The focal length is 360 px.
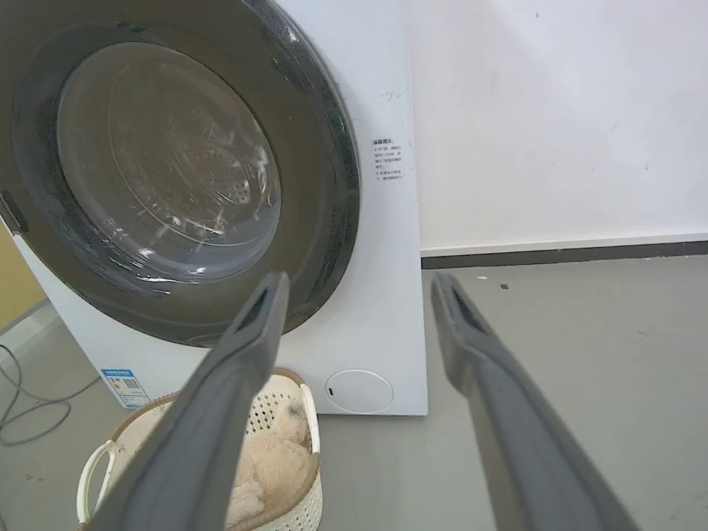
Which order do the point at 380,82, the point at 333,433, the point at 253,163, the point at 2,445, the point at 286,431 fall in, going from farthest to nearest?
the point at 2,445 → the point at 333,433 → the point at 286,431 → the point at 253,163 → the point at 380,82

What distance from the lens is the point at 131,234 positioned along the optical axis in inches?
21.06

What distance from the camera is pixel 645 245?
0.924 m

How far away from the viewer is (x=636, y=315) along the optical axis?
0.781 metres

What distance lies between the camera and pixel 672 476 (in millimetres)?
497

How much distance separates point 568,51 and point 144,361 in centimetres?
103.6

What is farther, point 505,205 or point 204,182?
point 505,205

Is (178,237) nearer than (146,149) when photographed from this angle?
No

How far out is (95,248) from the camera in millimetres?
506

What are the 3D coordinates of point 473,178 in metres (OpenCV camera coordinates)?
(0.298, -0.217, 0.901)

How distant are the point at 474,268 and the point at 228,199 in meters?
0.743

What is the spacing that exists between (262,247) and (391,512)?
1.395 ft

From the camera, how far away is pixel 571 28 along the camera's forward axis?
717 mm

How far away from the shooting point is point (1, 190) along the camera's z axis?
450mm

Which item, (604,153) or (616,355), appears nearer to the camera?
(616,355)

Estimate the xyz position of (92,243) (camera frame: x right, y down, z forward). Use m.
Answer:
(-0.372, -0.032, 0.504)

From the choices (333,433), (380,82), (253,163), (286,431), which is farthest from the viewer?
(333,433)

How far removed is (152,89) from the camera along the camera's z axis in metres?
0.425

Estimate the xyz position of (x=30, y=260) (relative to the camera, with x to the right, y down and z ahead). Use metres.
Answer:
(-0.505, -0.007, 0.545)

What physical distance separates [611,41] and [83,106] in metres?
0.952

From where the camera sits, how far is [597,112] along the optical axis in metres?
0.791

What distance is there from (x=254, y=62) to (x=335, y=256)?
217 mm

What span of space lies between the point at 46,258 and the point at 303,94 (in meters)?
0.446
